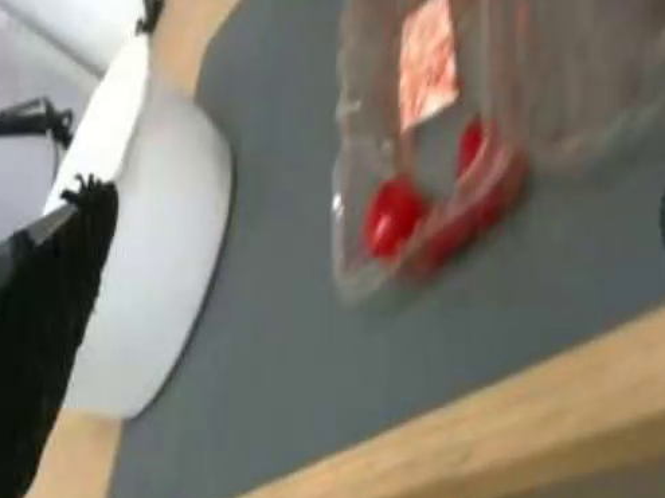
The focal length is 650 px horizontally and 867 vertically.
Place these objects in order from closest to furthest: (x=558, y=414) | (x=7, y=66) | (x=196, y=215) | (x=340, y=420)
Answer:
(x=558, y=414) < (x=340, y=420) < (x=196, y=215) < (x=7, y=66)

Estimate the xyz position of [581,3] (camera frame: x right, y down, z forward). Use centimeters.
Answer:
(10.2, -7.6, 26.5)

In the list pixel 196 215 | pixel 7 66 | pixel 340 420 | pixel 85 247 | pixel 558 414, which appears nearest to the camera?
pixel 85 247

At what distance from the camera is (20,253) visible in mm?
98

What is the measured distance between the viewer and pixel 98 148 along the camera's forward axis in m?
0.59

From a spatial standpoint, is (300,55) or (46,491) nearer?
(300,55)

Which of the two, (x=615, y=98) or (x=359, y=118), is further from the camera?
(x=359, y=118)

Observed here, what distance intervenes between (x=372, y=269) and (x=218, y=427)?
0.538 feet

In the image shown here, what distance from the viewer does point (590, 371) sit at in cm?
21.6

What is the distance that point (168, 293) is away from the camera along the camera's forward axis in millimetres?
450

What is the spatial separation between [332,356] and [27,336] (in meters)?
0.24

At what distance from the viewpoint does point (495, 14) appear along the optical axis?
28.1 cm

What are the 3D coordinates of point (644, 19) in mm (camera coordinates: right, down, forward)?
(116, -64, 238)

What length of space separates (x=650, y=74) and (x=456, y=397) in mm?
115

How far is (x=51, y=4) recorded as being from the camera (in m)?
1.05

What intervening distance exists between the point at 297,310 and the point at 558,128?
176 millimetres

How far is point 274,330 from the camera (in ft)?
1.28

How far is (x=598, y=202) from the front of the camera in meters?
0.23

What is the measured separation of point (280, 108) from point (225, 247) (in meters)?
0.09

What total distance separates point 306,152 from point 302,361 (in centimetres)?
12.3

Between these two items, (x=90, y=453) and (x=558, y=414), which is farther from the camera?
(x=90, y=453)

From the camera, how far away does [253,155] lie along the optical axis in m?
0.50

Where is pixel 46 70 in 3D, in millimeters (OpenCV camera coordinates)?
(-481, -226, 1094)
